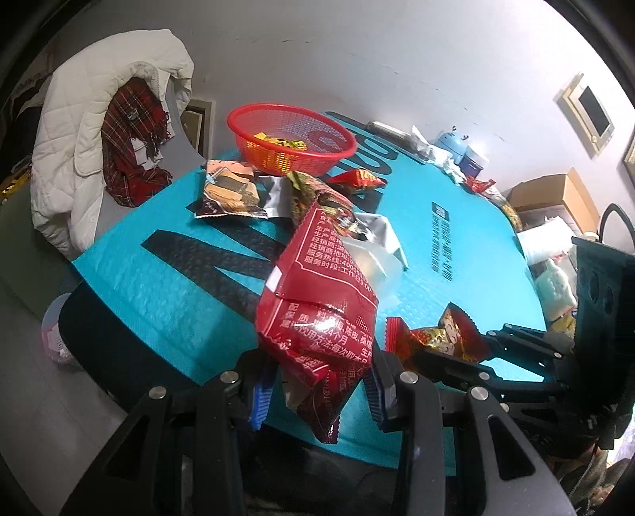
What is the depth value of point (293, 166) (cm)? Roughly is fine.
25 cm

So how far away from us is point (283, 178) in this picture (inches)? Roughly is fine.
9 in

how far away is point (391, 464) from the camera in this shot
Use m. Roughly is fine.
0.13 m

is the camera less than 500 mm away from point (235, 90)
nope

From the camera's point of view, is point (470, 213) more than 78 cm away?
nope

